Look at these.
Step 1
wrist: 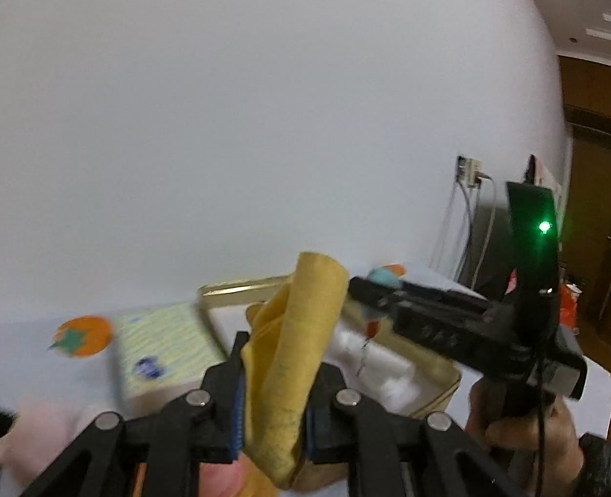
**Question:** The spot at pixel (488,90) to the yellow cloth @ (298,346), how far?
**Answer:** ~107.0 cm

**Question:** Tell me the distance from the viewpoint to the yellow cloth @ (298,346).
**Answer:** Depth: 8.7 cm.

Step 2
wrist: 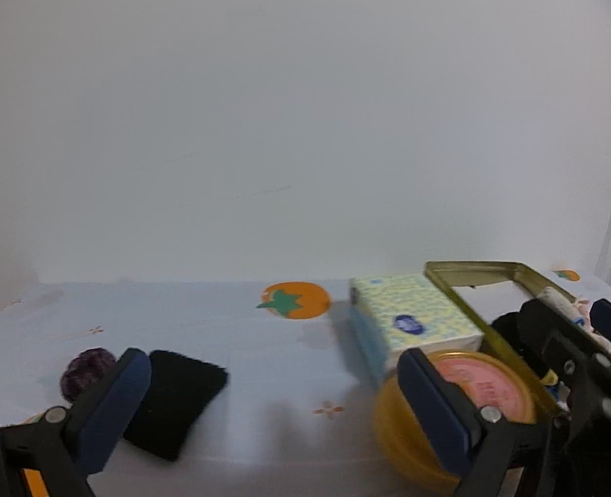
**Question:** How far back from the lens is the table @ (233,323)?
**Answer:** The table @ (233,323) sits about 31.6 cm away.

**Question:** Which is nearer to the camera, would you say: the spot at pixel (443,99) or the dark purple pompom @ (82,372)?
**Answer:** The dark purple pompom @ (82,372), it seems.

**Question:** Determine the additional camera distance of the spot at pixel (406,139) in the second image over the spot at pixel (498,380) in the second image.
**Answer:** 22.2 cm.

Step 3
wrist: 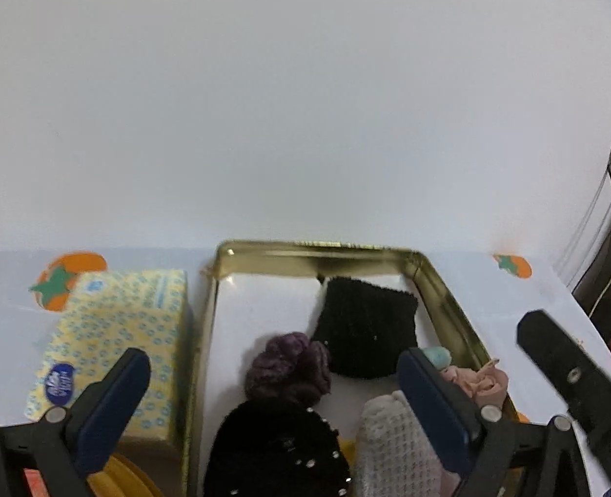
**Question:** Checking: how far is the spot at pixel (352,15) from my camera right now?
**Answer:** The camera is 20.0 cm from the spot at pixel (352,15).

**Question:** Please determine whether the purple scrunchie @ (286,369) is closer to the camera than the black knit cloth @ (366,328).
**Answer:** yes

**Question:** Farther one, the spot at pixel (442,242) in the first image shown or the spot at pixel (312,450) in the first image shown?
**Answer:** The more distant is the spot at pixel (442,242) in the first image shown.

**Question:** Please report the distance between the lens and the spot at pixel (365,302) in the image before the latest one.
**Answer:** It's 27.6 cm away.

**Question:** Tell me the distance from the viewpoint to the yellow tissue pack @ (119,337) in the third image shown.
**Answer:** Maybe 15.0 cm.

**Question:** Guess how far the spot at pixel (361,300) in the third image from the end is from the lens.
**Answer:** 21.0 cm, roughly.

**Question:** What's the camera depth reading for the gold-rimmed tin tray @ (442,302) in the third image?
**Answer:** Roughly 24.5 cm.

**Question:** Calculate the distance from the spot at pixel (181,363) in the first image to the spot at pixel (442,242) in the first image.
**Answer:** Just about 80.1 cm.

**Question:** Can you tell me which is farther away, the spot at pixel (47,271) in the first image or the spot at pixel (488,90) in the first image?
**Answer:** The spot at pixel (488,90) in the first image is further away.

